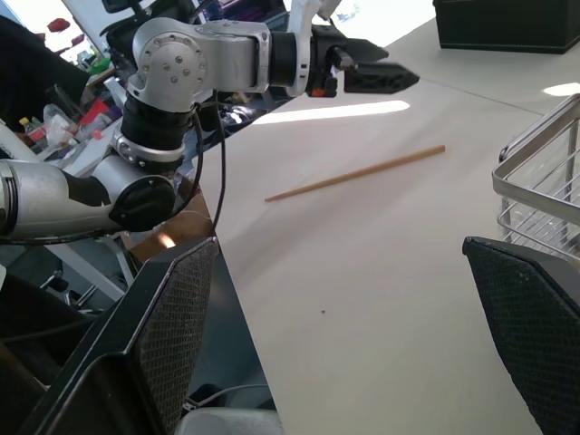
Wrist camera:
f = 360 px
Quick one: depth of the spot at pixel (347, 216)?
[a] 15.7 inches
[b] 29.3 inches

[a]

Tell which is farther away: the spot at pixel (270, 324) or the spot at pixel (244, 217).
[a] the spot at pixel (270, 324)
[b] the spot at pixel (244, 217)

[b]

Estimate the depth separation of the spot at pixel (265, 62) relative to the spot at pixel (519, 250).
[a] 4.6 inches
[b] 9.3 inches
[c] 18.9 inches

[b]

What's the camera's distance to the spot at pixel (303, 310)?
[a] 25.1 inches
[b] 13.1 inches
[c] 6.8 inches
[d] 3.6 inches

[b]

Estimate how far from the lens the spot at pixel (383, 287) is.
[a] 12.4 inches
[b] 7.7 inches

[a]

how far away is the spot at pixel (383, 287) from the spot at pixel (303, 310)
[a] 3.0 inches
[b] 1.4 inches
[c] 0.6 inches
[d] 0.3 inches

[a]

